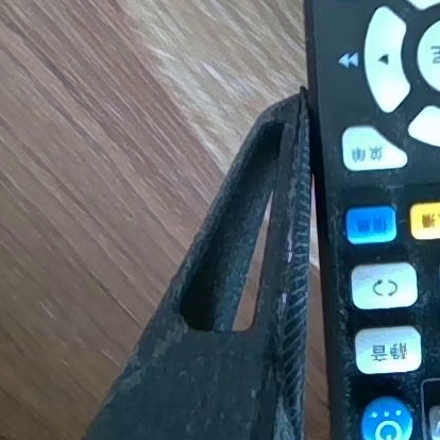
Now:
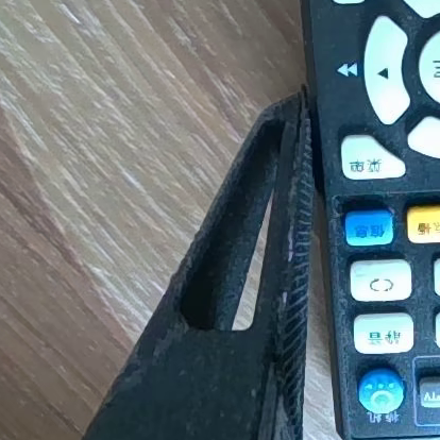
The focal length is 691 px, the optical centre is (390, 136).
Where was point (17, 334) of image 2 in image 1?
[62, 204]
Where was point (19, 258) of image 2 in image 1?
[66, 132]
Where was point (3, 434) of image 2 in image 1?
[48, 300]
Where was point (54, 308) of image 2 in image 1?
[96, 180]
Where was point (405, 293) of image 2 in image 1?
moved
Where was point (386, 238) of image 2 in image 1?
moved
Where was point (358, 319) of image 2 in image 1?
moved
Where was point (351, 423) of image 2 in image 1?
hidden
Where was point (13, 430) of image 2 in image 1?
[56, 297]
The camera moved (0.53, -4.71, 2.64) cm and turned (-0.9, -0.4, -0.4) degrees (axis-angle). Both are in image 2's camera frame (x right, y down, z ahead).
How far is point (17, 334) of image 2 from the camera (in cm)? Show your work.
In image 1: (62, 204)
Lens distortion: small
Without the rotation = (62, 204) rotated by (0.9, 0.4, 0.4) degrees = (68, 191)
Disparity in y = 191 - 334 = -143 px
Pixels from centre = 191 - 136 = 55 px
Depth = (focal length × move down - pixels from centre × move ahead) / disparity = (691 × (-4.71) - 55 × 2.64) / (-143) = (-3254.61 - 145.2) / (-143) = -3399.81 / (-143) = 23.8 cm
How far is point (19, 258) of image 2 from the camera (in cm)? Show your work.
In image 1: (66, 132)
Lens distortion: small
Without the rotation = (66, 132) rotated by (0.9, 0.4, 0.4) degrees = (72, 119)
Disparity in y = 119 - 258 = -139 px
Pixels from centre = 119 - 136 = -17 px
Depth = (focal length × move down - pixels from centre × move ahead) / disparity = (691 × (-4.71) - (-17) × 2.64) / (-139) = (-3254.61 - (-44.88)) / (-139) = -3209.73 / (-139) = 23.1 cm
